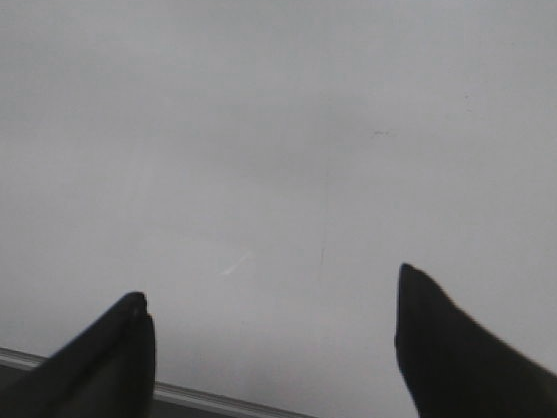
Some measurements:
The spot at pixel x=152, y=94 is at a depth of 318mm.
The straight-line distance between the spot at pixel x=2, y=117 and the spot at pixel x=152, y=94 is 110mm.
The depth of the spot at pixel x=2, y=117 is 336mm.
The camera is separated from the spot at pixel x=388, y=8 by 281mm.
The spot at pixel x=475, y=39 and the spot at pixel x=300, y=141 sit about 118mm from each other.
